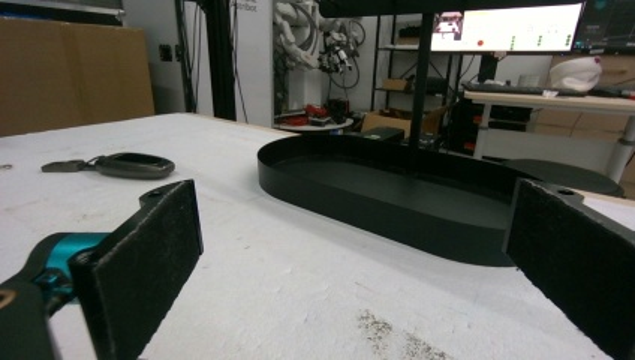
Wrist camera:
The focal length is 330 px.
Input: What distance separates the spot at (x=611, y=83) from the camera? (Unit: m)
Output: 1.58 metres
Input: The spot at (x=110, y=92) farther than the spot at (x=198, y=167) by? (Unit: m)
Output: 1.36 metres
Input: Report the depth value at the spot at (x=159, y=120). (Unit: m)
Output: 0.66 metres
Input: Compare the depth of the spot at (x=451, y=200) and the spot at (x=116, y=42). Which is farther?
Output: the spot at (x=116, y=42)
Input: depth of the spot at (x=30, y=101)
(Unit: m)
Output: 1.52 metres
